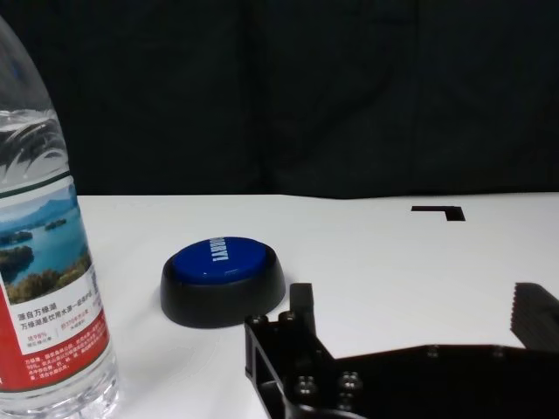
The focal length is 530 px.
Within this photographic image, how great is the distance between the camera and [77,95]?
58.3 cm

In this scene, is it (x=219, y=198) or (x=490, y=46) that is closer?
(x=490, y=46)

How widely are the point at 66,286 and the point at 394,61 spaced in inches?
15.00

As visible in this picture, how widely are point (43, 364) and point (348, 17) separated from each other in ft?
1.314

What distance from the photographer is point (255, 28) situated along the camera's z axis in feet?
1.761

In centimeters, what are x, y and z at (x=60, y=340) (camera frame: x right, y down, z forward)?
(-10.0, 5.5, 23.4)

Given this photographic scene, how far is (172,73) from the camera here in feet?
1.848

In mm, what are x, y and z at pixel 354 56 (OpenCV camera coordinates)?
(64, -155, 511)

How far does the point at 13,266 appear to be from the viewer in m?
0.215

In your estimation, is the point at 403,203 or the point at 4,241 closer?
the point at 4,241

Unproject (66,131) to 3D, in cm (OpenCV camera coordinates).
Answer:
(-25.2, -9.7, 60.7)

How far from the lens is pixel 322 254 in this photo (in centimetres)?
43.5

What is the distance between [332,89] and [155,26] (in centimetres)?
19.1

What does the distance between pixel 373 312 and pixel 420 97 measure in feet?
0.829

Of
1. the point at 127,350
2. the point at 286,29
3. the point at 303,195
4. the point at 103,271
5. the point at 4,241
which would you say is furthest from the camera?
the point at 303,195

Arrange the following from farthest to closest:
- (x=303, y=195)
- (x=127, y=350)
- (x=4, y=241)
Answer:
(x=303, y=195) > (x=127, y=350) > (x=4, y=241)

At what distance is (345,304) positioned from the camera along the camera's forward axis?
0.356 metres

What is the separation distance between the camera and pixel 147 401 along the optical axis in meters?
0.276

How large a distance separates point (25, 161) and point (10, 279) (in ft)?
0.159

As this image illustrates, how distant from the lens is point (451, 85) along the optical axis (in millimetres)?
499

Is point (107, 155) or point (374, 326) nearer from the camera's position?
point (374, 326)

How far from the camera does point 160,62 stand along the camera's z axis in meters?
0.558

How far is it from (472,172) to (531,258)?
0.152 m
